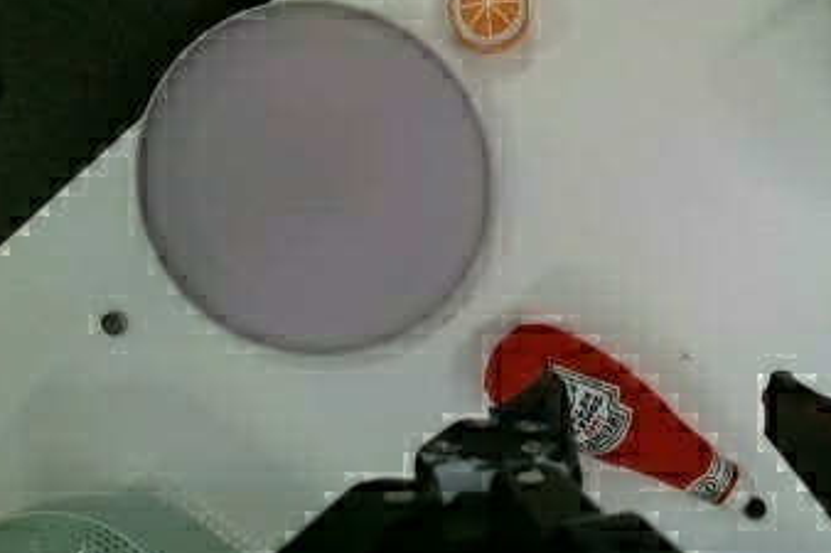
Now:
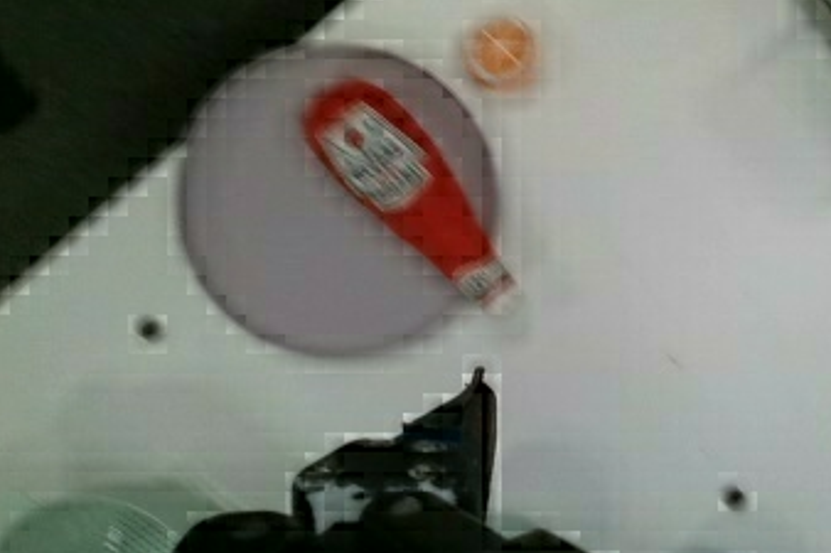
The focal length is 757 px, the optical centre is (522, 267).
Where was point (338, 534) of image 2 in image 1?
on the gripper
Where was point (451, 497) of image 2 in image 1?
on the gripper
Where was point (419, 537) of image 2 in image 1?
on the gripper
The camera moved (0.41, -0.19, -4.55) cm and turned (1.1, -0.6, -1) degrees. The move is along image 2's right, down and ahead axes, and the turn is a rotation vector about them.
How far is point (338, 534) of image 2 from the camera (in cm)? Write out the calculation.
Same point in image 1: it moves with the camera, so can't triangulate
Depth by eye ≈ 10.3 cm
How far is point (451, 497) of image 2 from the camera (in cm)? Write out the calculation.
Same point in image 1: it moves with the camera, so can't triangulate
Depth by eye ≈ 10.9 cm
